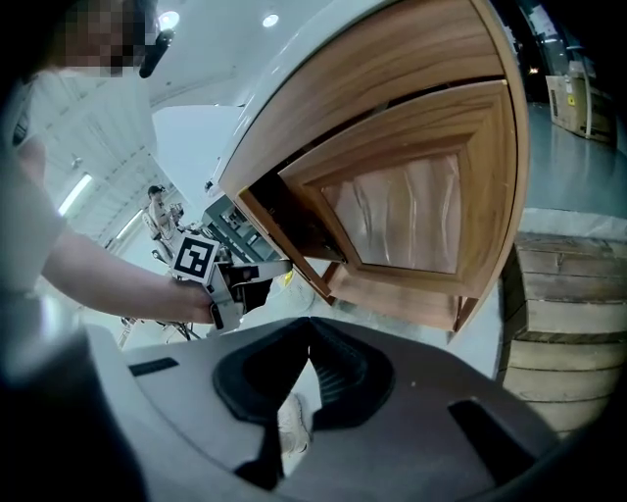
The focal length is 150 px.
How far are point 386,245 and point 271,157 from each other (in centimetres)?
22.4

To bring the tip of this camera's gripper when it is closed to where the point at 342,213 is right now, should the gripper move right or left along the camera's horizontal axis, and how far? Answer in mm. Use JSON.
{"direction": "right", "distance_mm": 53}

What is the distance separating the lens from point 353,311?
0.685 meters

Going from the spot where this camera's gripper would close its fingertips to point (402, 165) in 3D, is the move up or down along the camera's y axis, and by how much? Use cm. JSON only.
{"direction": "up", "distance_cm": 13.3}

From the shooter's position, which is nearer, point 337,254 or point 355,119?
point 355,119

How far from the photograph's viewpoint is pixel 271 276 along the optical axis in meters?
0.241

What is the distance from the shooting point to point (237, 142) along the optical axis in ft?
0.687

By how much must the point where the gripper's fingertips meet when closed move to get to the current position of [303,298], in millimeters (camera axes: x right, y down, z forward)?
(-49, 261, 784)

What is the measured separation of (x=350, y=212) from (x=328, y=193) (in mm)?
42

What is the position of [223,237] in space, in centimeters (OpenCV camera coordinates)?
(-96.2, -11.2, 147.3)

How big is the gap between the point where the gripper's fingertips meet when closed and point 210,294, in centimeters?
16.0

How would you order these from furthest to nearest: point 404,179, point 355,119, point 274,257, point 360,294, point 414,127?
point 274,257 → point 360,294 → point 404,179 → point 355,119 → point 414,127

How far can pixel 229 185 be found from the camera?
352mm

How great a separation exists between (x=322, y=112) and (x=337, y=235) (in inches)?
7.48

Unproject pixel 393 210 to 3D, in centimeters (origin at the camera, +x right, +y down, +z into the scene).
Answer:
(10.0, -4.7, 16.7)

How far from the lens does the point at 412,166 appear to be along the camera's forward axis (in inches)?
4.48

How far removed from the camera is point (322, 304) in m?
0.812

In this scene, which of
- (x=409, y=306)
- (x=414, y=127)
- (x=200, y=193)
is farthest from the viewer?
(x=200, y=193)

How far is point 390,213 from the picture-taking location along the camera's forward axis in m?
0.172

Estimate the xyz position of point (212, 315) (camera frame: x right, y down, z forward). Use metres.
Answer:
(-0.158, 0.107, 0.197)

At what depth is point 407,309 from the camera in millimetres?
439

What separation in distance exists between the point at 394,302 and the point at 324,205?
464 mm

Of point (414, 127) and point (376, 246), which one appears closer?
point (414, 127)

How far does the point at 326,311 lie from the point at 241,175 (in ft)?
2.415

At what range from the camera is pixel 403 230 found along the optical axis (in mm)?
181

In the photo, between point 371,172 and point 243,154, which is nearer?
point 371,172

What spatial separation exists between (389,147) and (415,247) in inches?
5.58
